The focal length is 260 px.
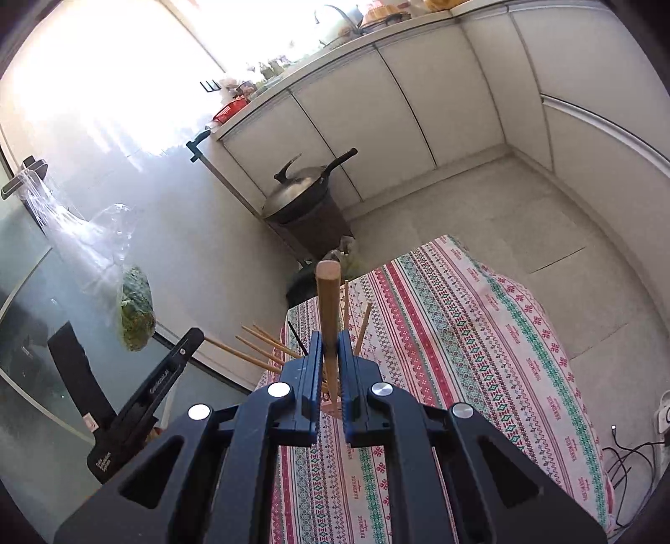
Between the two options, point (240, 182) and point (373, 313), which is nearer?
point (373, 313)

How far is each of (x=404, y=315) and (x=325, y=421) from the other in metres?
0.242

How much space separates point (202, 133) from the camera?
0.698 m

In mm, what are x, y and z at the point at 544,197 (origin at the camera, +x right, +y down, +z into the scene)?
(831, -307, 711)

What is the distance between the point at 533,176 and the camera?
803mm

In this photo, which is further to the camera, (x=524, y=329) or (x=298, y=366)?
(x=524, y=329)

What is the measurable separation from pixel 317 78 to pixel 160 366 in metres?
1.084

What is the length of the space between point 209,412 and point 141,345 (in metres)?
0.371

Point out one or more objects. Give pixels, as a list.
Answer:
- holder (330, 404)

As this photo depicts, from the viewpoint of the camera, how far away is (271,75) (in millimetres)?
1199

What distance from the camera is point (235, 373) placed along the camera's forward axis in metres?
0.560

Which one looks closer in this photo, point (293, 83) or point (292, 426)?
point (292, 426)

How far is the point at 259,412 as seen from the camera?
6.8cm

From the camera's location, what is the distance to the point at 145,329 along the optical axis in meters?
0.321

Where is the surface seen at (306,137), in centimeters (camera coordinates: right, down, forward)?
(-10.4, -59.9, 99.4)

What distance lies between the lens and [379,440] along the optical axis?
67 millimetres

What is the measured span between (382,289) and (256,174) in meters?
0.902

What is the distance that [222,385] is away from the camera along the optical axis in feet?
1.743
